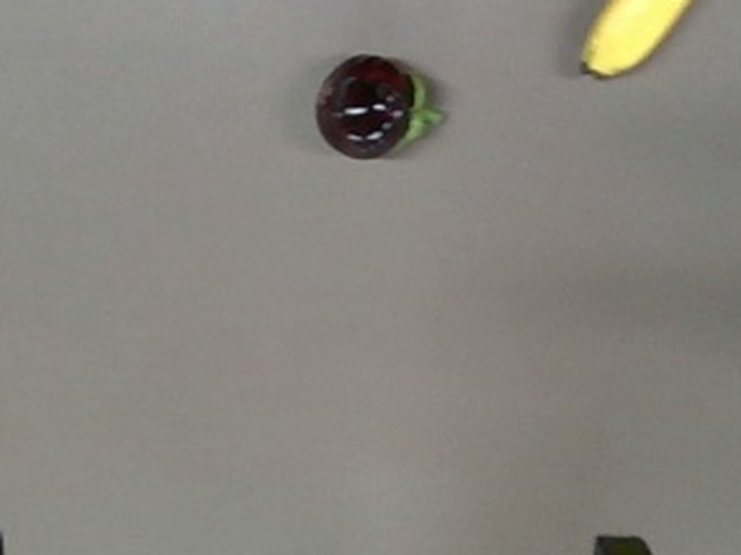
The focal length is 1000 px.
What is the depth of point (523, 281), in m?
0.639
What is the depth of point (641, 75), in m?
0.599
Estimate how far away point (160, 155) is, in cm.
65.5
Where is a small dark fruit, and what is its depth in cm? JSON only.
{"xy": [371, 98], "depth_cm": 57.9}
